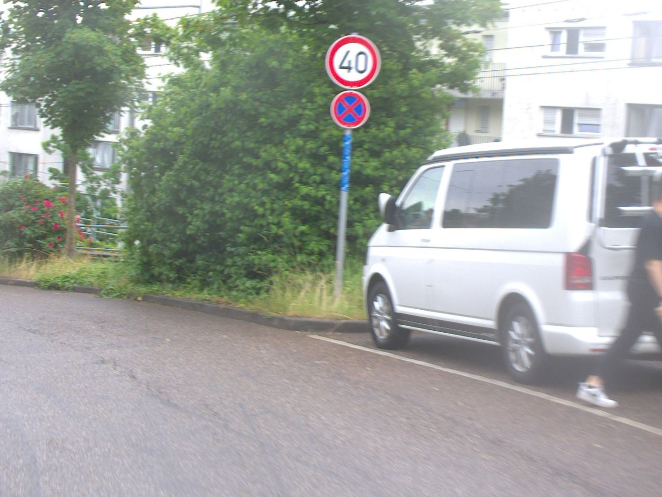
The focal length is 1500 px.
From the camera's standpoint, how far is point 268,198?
60.6 feet

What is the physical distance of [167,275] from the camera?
72.7 ft

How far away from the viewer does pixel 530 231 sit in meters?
11.9

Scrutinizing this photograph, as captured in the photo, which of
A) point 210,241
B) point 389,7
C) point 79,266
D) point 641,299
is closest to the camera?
point 641,299

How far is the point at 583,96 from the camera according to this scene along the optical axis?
51.7 metres

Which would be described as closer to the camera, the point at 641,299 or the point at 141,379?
the point at 641,299

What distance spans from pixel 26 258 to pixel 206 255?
6.17m

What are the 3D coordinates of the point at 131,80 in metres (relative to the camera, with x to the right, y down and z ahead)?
(-3.28, -2.74, 24.66)

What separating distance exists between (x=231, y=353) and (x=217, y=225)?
5236 millimetres

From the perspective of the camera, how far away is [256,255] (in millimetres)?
19098

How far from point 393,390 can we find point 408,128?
633 cm

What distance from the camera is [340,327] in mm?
16417

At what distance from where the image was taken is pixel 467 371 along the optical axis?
43.5 ft

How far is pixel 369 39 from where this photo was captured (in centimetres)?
1680

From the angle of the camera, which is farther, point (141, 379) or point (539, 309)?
point (141, 379)

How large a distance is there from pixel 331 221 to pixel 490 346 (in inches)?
219

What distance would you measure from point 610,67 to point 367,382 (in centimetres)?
3978

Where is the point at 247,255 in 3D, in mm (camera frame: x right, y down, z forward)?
(-1085, 98, 19567)

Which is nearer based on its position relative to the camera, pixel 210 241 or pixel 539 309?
pixel 539 309

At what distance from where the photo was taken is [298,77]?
17.5 metres

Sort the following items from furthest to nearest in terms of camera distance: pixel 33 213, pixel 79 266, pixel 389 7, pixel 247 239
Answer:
pixel 33 213 > pixel 79 266 > pixel 247 239 > pixel 389 7

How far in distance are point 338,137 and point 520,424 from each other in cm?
778

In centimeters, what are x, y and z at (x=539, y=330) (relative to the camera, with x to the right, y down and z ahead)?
(166, 65, 1197)
